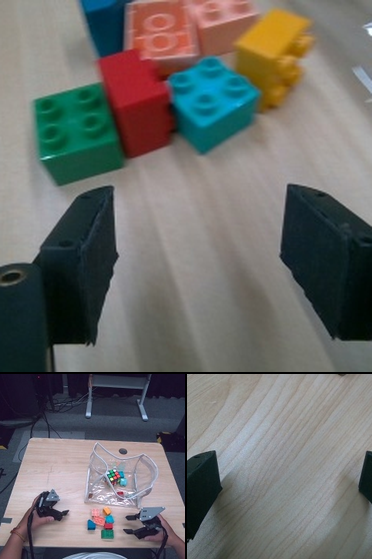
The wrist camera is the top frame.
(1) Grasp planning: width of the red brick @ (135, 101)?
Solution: 0.9 in.
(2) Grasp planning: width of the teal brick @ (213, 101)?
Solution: 1.3 in.
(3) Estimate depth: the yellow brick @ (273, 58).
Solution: 5.3 in.
